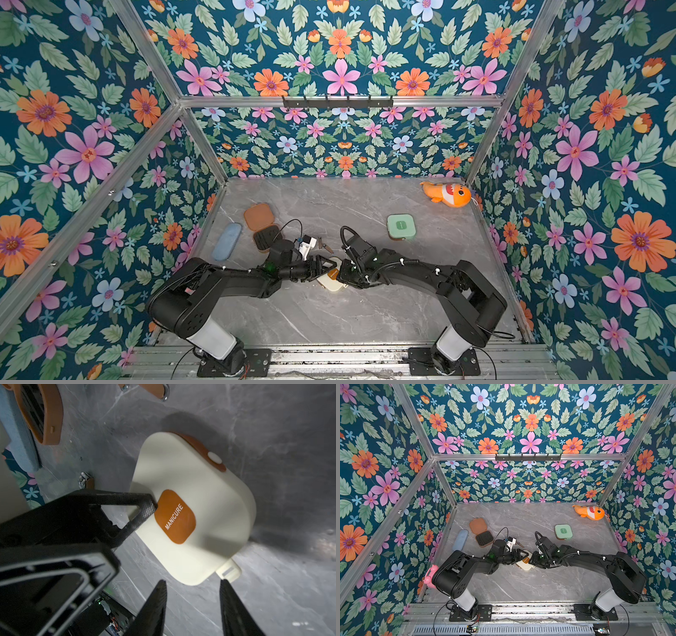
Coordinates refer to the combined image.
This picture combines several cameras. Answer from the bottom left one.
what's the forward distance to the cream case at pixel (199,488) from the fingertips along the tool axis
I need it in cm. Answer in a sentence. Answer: The forward distance from the fingertips along the approach axis to the cream case at pixel (199,488) is 3.5 cm.
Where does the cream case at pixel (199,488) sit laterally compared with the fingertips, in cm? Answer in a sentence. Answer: The left/right displacement of the cream case at pixel (199,488) relative to the tool tip is 0.9 cm to the right.
